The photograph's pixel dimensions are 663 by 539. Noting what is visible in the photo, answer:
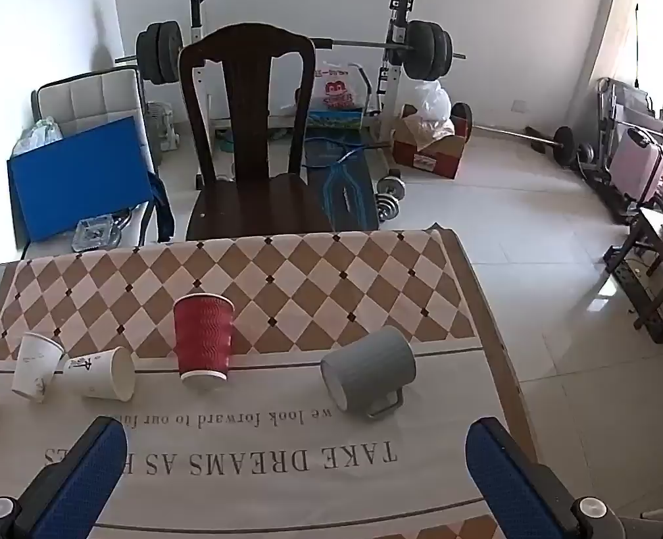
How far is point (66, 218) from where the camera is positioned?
1090 millimetres

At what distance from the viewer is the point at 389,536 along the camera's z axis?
415mm

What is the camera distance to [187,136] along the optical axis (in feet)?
7.758

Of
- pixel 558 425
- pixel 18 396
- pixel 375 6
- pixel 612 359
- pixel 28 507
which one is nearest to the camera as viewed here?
pixel 28 507

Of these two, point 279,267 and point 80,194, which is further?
point 80,194

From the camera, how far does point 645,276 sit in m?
1.873

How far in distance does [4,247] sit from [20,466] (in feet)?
2.857

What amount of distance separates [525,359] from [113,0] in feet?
8.928

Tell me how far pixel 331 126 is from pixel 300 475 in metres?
1.881

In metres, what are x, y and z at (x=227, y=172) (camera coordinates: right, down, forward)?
(-0.497, -0.478, 1.885)

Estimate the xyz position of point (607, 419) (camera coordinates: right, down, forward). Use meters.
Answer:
(1.143, 0.572, 1.287)

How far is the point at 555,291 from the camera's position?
1719 mm

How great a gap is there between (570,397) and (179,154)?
7.742 ft

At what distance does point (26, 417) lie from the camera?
17.83 inches

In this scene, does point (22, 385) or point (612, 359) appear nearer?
point (22, 385)

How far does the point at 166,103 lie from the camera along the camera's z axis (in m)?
2.156

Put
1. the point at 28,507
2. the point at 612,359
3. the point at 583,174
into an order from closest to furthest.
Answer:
1. the point at 28,507
2. the point at 612,359
3. the point at 583,174

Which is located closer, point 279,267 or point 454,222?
point 279,267

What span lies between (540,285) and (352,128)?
123.1 centimetres

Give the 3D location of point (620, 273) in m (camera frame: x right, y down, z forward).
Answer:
(1.632, -0.017, 1.857)

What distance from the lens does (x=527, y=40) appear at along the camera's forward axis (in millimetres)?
2127

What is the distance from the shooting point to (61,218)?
42.58 inches

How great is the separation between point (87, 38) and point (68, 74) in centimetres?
30.2
